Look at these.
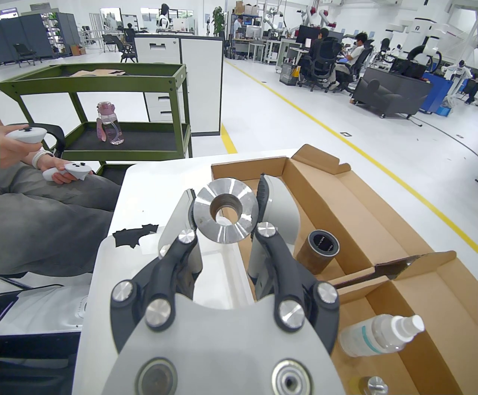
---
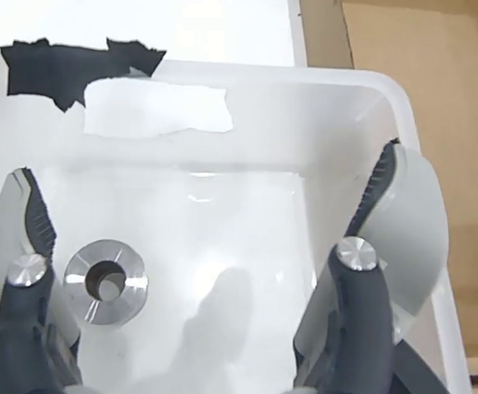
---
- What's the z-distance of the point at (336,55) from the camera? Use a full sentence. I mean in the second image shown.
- The camera is separated from the point at (336,55) by 0.245 meters.
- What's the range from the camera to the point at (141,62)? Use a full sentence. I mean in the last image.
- The camera sees the point at (141,62) at a depth of 0.161 meters.
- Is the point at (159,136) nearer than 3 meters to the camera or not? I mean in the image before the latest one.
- Yes
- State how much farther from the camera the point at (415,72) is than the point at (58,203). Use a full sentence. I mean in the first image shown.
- Seen from the camera, the point at (415,72) lies further off than the point at (58,203) by about 2.035 meters.
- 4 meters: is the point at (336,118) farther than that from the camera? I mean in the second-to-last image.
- No
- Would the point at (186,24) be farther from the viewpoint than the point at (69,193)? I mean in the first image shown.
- Yes
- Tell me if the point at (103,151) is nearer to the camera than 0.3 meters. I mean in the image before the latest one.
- No
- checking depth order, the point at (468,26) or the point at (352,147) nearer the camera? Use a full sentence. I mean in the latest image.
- Of the point at (468,26) and the point at (352,147), nearest the camera position is the point at (352,147).
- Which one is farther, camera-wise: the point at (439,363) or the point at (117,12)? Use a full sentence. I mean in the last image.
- Of the point at (439,363) and the point at (117,12), the one sitting further away is the point at (117,12).
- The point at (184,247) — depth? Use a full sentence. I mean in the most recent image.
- The point at (184,247) has a depth from the camera of 0.243 meters.
